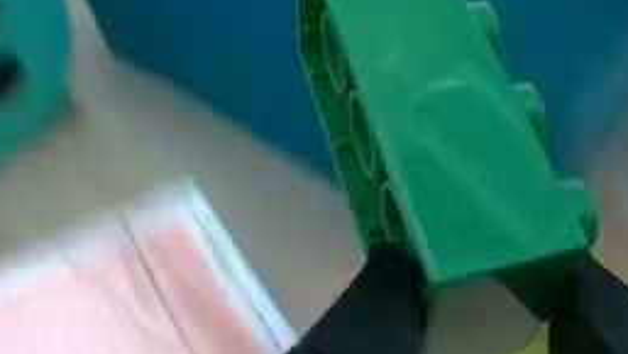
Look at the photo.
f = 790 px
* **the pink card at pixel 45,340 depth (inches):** 7.4
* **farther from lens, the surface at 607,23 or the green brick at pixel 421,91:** surface at 607,23
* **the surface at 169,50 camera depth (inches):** 9.9
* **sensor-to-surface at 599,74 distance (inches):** 7.1
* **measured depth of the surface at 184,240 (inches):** 8.1
